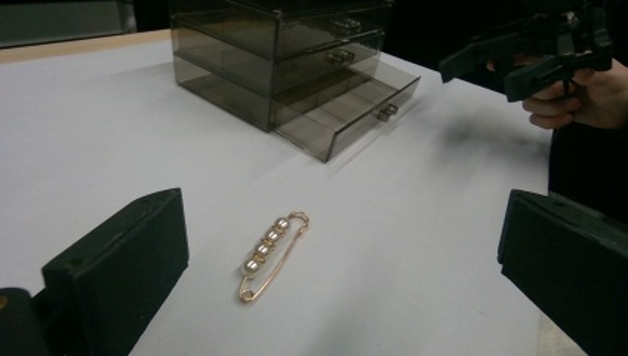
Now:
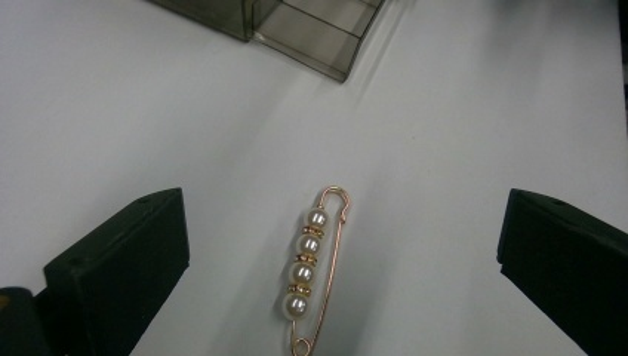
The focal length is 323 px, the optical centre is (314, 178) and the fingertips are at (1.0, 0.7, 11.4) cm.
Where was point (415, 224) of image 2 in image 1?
[355, 249]
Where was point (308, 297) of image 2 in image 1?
[262, 264]
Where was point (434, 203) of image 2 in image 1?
[374, 240]
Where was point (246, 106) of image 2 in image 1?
[256, 163]
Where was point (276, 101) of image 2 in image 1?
[276, 164]
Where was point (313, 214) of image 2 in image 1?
[280, 219]
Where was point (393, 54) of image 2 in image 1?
[366, 155]
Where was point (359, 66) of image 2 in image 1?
[340, 156]
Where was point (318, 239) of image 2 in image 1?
[279, 234]
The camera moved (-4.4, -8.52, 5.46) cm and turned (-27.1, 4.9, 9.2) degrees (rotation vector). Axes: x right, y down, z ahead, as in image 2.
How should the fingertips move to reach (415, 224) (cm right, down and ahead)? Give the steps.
Match in image 1: (355, 249)
Lens distortion: small
Without the rotation = (355, 249) rotated by (27.1, -4.9, -9.2) degrees = (325, 88)
Shift in y = 88 - 224 = -136 px
Pixels from centre = 88 - 178 = -90 px
Depth = (focal length * move down - pixels from centre * move ahead) / shift = (323 * (-8.52) - (-90) * 5.46) / (-136) = (-2751.96 - (-491.4)) / (-136) = -2260.56 / (-136) = 16.6 cm
Right of the camera = (x - centre x) * depth / focal length = (415 - 314) * 16.6 / 323 = 5.2 cm
Down from the camera = (y - centre y) * depth / focal length = (224 - 178) * 16.6 / 323 = 2.4 cm
Offset = (right, down, depth) - fingertips = (5.2, 2.4, 16.6) - (1.0, 0.7, 11.4) = (4.2, 1.7, 5.2) cm
Between the fingers? no
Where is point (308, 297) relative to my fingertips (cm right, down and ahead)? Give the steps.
Match in image 1: (262, 264)
Lens distortion: small
Without the rotation = (262, 264) rotated by (27.1, -4.9, -9.2) degrees = (236, 119)
Shift in y = 119 - 297 = -178 px
Pixels from centre = 119 - 178 = -59 px
Depth = (focal length * move down - pixels from centre * move ahead) / shift = (323 * (-8.52) - (-59) * 5.46) / (-178) = (-2751.96 - (-322.14)) / (-178) = -2429.82 / (-178) = 13.7 cm
Right of the camera = (x - centre x) * depth / focal length = (308 - 314) * 13.7 / 323 = -0.3 cm
Down from the camera = (y - centre y) * depth / focal length = (297 - 178) * 13.7 / 323 = 5.0 cm
Offset = (right, down, depth) - fingertips = (-0.3, 5.0, 13.7) - (1.0, 0.7, 11.4) = (-1.3, 4.3, 2.3) cm
Between the fingers? no
